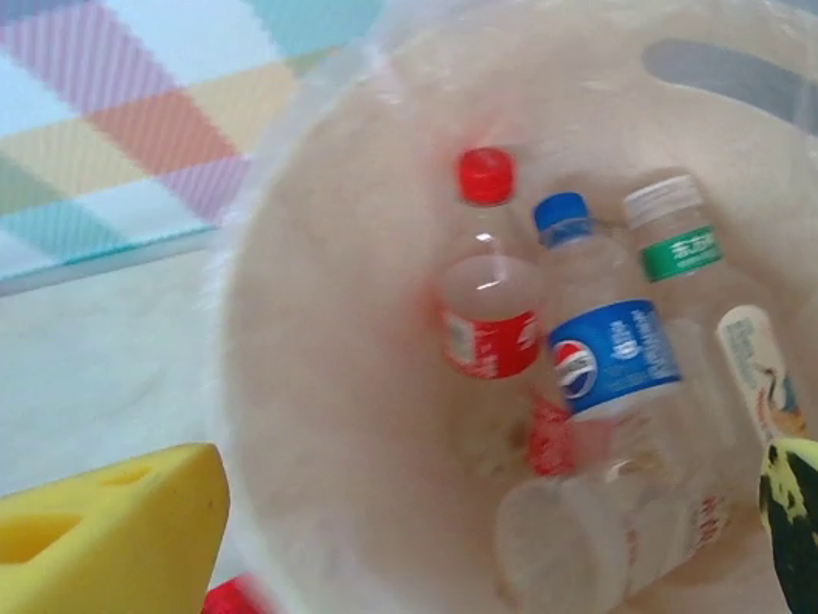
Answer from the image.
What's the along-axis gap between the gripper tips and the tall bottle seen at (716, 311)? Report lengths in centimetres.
19.4 centimetres.

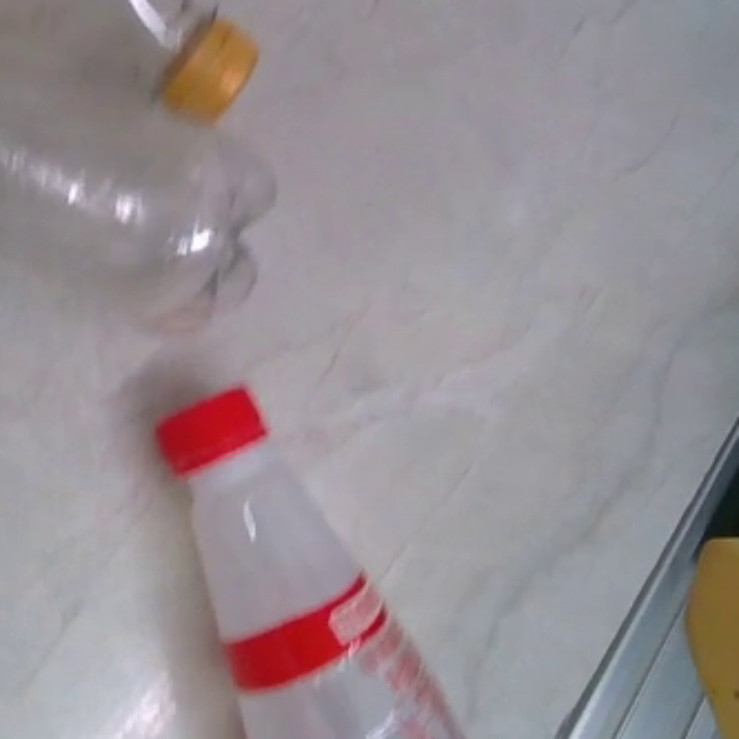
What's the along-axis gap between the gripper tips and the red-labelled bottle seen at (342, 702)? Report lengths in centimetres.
8.0 centimetres.

